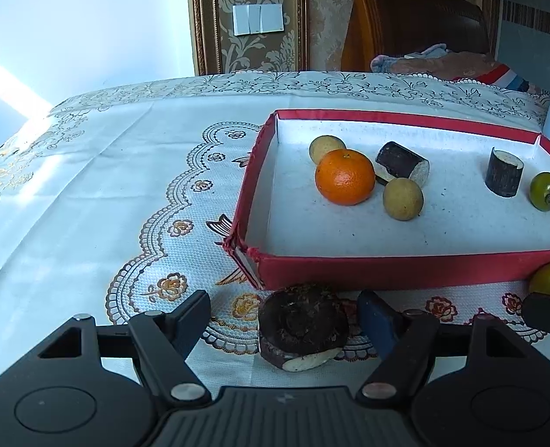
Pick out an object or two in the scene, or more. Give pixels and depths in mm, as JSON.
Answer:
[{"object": "dark brown fruit", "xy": [303, 326], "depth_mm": 134}]

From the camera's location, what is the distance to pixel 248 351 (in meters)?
0.14

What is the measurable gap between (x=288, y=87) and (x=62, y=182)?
1.152 feet

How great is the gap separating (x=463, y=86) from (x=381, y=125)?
41.0 centimetres

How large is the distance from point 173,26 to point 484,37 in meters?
2.39

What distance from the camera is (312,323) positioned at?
135 millimetres

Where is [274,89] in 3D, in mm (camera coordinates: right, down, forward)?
(-2, -206, 474)

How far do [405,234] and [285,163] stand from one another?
0.12 metres

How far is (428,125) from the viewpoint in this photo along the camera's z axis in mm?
289

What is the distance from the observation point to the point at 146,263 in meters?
0.19

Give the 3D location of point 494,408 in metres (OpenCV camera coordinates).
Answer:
(0.044, 0.037, 0.046)

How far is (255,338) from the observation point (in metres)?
0.15

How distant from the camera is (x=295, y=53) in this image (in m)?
0.94

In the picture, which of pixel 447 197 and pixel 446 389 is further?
pixel 447 197

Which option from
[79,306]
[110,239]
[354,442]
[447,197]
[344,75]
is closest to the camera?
[354,442]

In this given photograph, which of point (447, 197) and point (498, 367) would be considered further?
point (447, 197)

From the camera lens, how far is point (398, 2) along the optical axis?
1.06 metres

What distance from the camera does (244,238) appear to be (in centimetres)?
17.1
